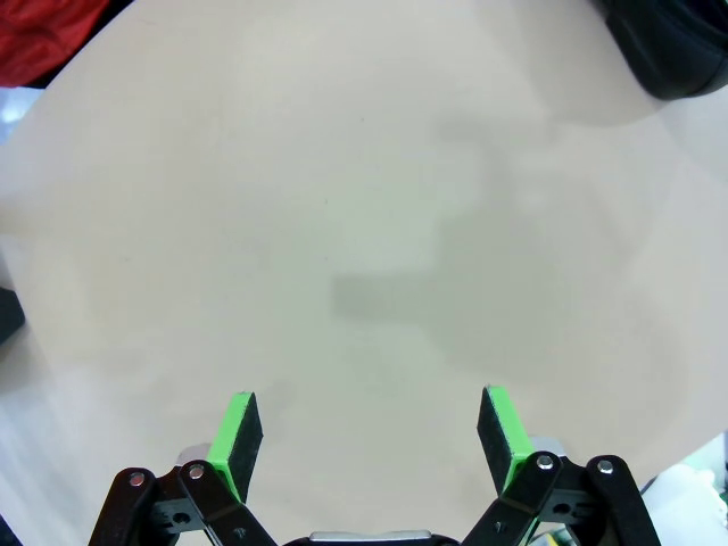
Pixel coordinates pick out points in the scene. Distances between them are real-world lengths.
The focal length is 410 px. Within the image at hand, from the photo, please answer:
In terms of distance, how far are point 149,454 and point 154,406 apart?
61 millimetres

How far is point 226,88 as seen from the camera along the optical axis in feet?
0.885

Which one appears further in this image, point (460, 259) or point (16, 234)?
point (16, 234)

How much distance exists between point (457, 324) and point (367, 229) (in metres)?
0.089

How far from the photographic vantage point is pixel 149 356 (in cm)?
31.9

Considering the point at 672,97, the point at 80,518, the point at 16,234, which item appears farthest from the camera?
the point at 80,518

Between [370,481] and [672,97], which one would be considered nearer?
[672,97]

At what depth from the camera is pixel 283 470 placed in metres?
0.318

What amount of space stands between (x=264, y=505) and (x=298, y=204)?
0.266 metres

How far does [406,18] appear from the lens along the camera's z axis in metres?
0.244

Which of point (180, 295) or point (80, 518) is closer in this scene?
point (180, 295)

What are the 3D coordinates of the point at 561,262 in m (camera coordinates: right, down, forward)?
(0.134, -0.013, 0.258)

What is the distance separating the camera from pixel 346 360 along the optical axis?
29.2 cm

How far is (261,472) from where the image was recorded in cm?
32.2

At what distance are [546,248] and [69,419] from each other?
490mm

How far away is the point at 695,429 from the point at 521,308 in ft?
0.705

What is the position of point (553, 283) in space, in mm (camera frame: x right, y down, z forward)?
(129, 2, 261)

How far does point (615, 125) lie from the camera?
0.771ft

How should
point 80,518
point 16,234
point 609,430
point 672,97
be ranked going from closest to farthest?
point 672,97 → point 609,430 → point 16,234 → point 80,518

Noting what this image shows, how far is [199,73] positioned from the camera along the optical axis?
0.887ft

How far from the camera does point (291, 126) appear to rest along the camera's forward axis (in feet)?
0.881

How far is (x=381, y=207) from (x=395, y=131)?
0.171ft

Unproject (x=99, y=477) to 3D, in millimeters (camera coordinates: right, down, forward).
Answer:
(-302, 224, 363)
